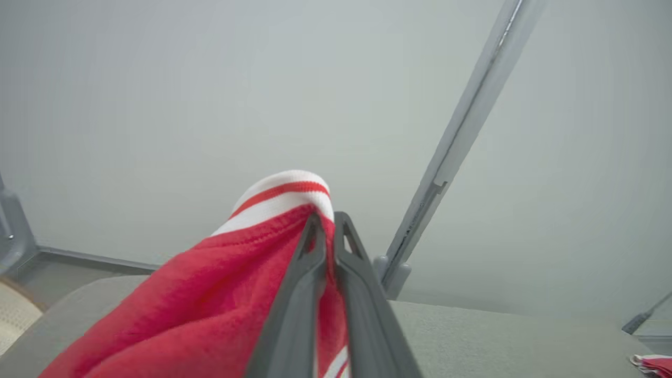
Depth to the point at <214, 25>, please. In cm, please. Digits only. 42.4
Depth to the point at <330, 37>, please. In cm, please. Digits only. 45.6
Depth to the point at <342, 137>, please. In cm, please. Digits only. 55.2
